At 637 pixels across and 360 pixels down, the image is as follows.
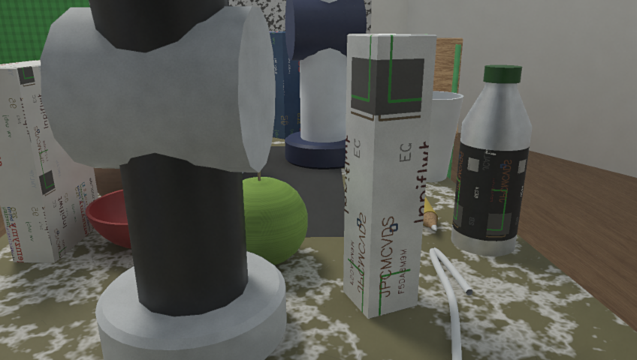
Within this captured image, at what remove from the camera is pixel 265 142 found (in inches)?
11.13

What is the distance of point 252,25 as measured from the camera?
0.243 metres

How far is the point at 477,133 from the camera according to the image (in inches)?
15.59

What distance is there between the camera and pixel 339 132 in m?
0.689

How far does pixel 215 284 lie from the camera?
277mm

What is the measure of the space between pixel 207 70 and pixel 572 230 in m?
2.324

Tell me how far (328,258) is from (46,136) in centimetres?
26.4

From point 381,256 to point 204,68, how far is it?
17.3cm

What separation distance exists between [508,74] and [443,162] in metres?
0.239

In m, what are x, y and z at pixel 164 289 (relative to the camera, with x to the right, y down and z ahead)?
(-0.090, 0.063, 0.271)

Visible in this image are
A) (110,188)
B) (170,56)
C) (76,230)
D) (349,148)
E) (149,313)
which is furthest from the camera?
(110,188)

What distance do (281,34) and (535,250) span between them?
1.815 feet

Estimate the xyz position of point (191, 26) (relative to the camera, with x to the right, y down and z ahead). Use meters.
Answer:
(-0.062, -0.075, 0.226)

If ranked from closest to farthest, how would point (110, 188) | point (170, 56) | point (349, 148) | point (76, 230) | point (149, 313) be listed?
point (170, 56) < point (149, 313) < point (349, 148) < point (76, 230) < point (110, 188)

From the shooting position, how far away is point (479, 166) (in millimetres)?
401

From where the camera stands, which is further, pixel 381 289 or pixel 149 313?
pixel 381 289

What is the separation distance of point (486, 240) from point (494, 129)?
101 mm

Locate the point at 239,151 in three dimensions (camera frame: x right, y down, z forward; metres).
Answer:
(-0.040, -0.014, 0.237)

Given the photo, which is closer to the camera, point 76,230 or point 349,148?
point 349,148

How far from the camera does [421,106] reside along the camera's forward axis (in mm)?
296

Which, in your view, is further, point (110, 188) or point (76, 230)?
point (110, 188)

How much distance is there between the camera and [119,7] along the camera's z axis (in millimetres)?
217

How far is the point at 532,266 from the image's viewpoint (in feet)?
1.321
